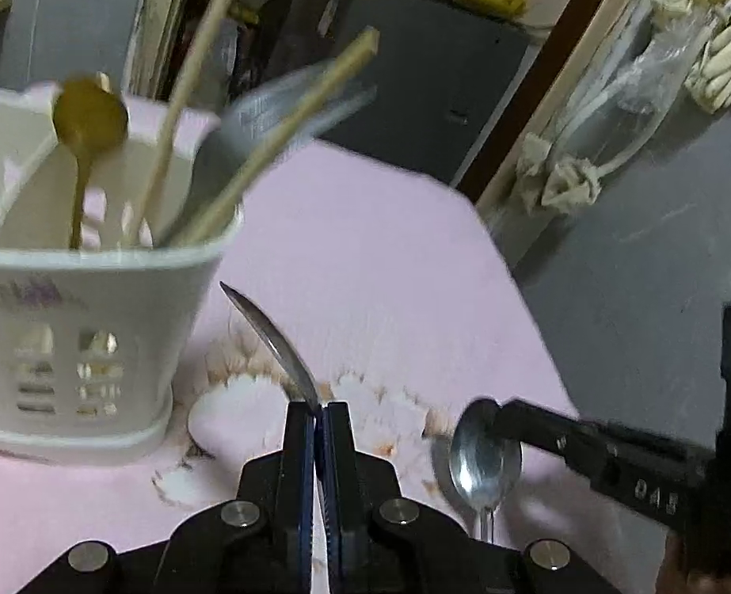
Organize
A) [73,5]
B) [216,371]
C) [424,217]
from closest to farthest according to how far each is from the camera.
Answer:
[216,371] → [424,217] → [73,5]

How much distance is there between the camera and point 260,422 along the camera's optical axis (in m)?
0.231

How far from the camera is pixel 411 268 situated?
1.266 ft

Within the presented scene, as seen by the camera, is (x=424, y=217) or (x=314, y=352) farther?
(x=424, y=217)

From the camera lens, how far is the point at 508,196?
952mm

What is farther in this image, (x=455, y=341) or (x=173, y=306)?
(x=455, y=341)

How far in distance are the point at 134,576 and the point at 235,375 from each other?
0.603ft

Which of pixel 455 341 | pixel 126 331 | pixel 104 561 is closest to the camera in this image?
pixel 104 561

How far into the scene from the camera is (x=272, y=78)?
1369mm

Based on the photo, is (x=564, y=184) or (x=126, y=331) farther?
(x=564, y=184)

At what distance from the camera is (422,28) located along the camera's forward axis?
1.008 metres

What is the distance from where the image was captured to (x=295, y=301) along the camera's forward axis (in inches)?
11.85

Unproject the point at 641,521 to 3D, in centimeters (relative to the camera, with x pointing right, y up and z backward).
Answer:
(46.4, -36.5, -65.1)

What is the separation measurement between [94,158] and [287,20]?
1.410m

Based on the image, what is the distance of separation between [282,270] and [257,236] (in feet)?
0.103

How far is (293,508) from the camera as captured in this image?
78 mm

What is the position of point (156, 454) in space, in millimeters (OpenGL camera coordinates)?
(-94, -72, -200)

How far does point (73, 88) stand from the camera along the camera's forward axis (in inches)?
4.75

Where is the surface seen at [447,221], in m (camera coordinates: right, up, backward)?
(0.081, 0.074, -0.475)

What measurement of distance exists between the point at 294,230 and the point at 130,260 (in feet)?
0.802

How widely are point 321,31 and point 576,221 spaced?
73.2cm

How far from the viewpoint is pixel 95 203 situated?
16.2cm

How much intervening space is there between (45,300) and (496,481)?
0.759 feet
